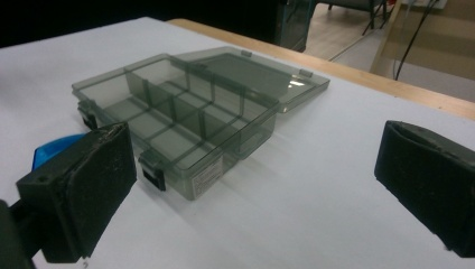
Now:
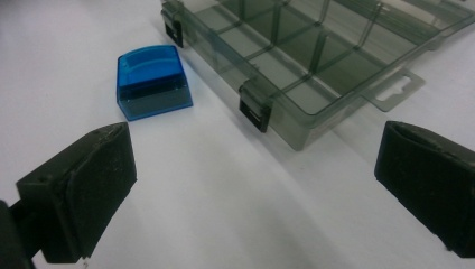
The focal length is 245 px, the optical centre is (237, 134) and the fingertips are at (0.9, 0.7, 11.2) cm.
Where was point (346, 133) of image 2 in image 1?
[231, 181]
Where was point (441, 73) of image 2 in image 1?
[299, 126]
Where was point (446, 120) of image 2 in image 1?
[301, 159]
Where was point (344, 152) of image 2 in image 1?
[229, 196]
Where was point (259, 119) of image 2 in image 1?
[155, 181]
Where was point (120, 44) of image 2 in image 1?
[40, 137]
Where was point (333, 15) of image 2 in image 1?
[219, 95]
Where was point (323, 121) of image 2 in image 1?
[199, 173]
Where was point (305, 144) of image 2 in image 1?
[194, 193]
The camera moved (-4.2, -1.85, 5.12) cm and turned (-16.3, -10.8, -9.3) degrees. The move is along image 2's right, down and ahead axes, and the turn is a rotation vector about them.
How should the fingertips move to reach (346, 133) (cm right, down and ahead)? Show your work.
Match in image 1: (231, 181)
Lens distortion: small
Without the rotation = (231, 181) rotated by (16.3, 10.8, 9.3) degrees = (276, 113)
Parallax in x = 276 − 346 = -70 px
Pixels from centre = 276 − 237 = 39 px
Depth = (focal length × move right − pixels from centre × move ahead) ÷ parallax = (245 × (-4.2) − 39 × 5.12) ÷ (-70) = (-1029 − 199.68) ÷ (-70) = -1228.68 ÷ (-70) = 17.6 cm
Right of the camera = (x − centre x) × depth ÷ focal length = (346 − 237) × 17.6 ÷ 245 = 7.8 cm
Down from the camera = (y − centre y) × depth ÷ focal length = (133 − 134) × 17.6 ÷ 245 = -0.1 cm
Offset = (right, down, depth) − fingertips = (7.8, -0.1, 17.6) − (0.9, 0.7, 11.2) = (6.9, -0.8, 6.4) cm
Would the fingertips close on that exact spot? no
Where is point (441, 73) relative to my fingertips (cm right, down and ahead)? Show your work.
Match in image 1: (299, 126)
Lens distortion: small
Without the rotation = (299, 126) rotated by (16.3, 10.8, 9.3) degrees = (362, 66)
Parallax in x = 362 − 441 = -79 px
Pixels from centre = 362 − 237 = 125 px
Depth = (focal length × move right − pixels from centre × move ahead) ÷ parallax = (245 × (-4.2) − 125 × 5.12) ÷ (-79) = (-1029 − 640) ÷ (-79) = -1669 ÷ (-79) = 21.1 cm
Right of the camera ≈ 17.9 cm
Down from the camera ≈ -5.3 cm
Offset = (right, down, depth) − fingertips = (17.9, -5.3, 21.1) − (0.9, 0.7, 11.2) = (17.0, -6.0, 9.9) cm
Would the fingertips close on that exact spot? no
